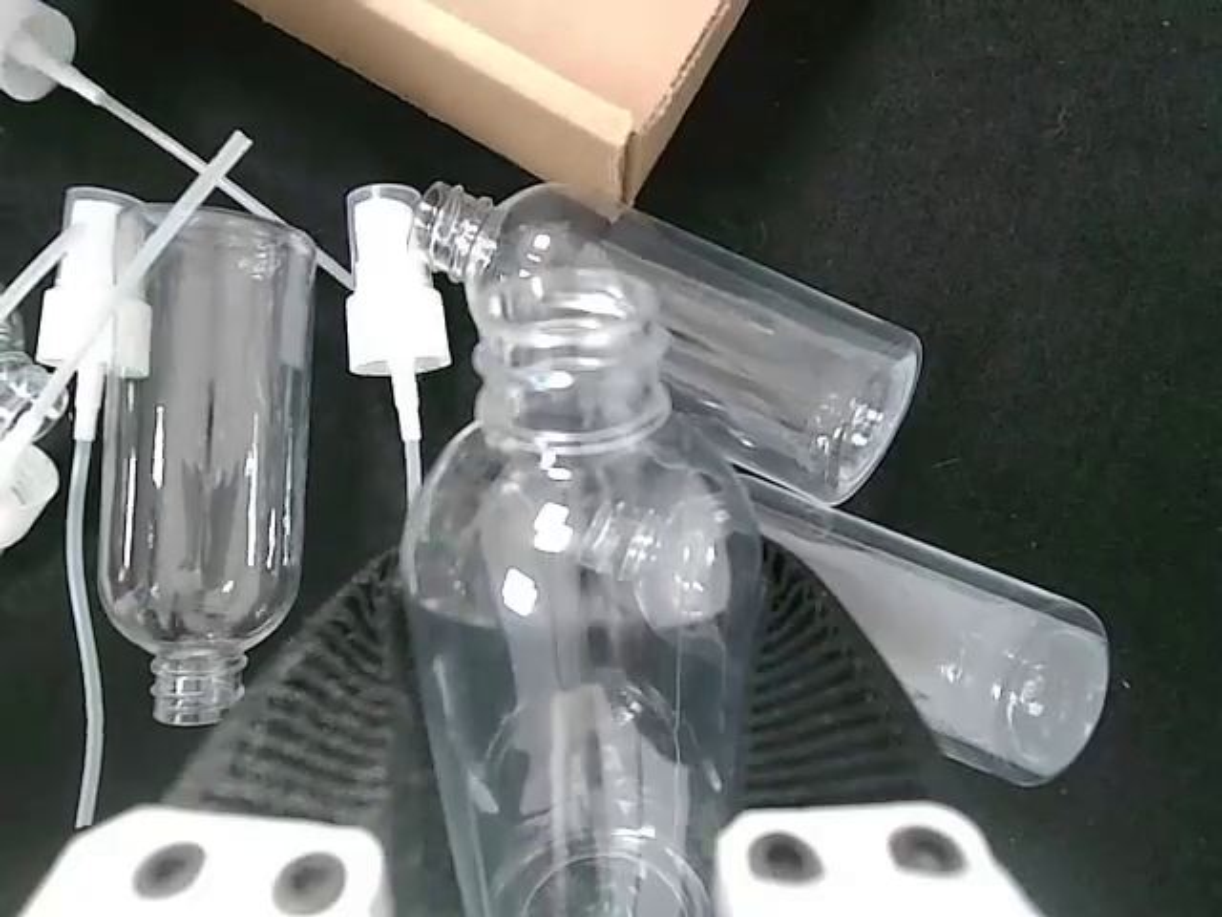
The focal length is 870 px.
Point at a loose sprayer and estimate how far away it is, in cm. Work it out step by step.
Position in the image: (398, 306)
Opposite edges: (348, 348), (446, 333)
Apparent span = √((446 - 348)² + (348 - 333)²) = 99 px
Physical span ≈ 2.2 cm
Distance from the camera = focal length × physical span / apparent span = 870 × 2.2 / 99 = 19.3 cm
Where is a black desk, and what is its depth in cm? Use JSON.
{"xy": [1032, 170], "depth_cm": 20.6}
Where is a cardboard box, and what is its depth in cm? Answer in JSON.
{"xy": [514, 58], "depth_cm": 16.1}
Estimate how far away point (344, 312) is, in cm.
21.0
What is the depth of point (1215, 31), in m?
0.204
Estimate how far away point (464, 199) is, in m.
0.191
